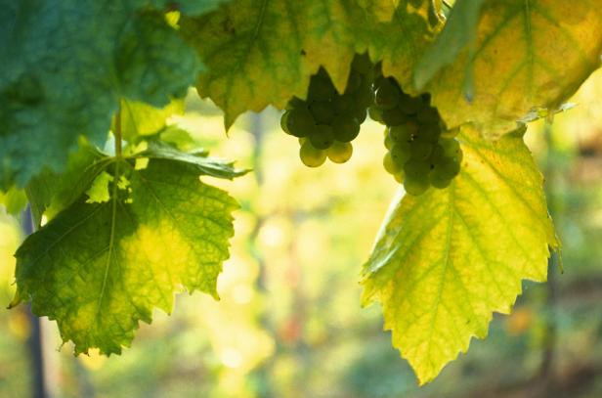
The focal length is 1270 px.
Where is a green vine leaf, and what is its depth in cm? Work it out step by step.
Location: (460, 252)
Edges: (400, 350), (527, 149)
Size in pixels = √((527 − 400)² + (350 − 149)²) = 238 px
True size ≈ 12.9 cm
Depth = focal length × true size / size in pixels = 1270 × 12.9 / 238 = 68.8 cm
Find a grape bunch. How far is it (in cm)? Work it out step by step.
Location: (414, 139)
Edges: (379, 74), (443, 188)
Size in pixels = √((443 − 379)² + (188 − 74)²) = 131 px
True size ≈ 6.6 cm
Depth = focal length × true size / size in pixels = 1270 × 6.6 / 131 = 64.0 cm
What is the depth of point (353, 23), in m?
0.588
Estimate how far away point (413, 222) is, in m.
0.701
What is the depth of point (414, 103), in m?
0.623
